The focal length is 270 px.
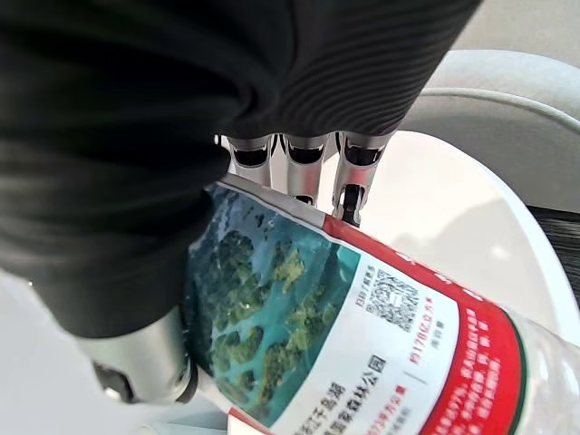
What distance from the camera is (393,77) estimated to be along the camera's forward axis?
0.060 m

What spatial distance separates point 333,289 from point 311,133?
47 mm

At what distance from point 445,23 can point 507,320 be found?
7.5 cm

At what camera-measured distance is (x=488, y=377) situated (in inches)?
2.51

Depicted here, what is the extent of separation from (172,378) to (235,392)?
0.016 metres

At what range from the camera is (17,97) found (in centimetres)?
3.3

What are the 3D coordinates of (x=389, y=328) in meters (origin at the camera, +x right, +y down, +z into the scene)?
(0.027, 0.025, 0.068)

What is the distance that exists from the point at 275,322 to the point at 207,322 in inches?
0.73

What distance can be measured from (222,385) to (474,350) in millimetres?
63

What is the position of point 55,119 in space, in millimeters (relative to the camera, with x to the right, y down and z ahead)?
(-29, -14, 35)

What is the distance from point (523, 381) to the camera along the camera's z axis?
6.4cm

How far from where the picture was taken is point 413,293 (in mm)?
74

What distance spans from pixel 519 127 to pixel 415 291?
0.986 ft

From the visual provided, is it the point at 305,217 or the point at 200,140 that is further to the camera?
the point at 305,217

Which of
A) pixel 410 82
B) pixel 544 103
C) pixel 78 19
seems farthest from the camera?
pixel 544 103

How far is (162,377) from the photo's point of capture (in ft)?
0.222

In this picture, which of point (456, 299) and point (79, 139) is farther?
point (456, 299)

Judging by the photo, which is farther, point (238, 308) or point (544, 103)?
point (544, 103)

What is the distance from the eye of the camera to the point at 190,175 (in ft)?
0.159

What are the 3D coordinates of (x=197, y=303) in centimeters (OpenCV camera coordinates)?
(-2.3, 2.0, 7.3)

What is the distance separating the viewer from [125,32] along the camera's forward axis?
0.032m

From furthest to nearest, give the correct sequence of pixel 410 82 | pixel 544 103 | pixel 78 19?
1. pixel 544 103
2. pixel 410 82
3. pixel 78 19

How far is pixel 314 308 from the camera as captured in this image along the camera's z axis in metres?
0.068
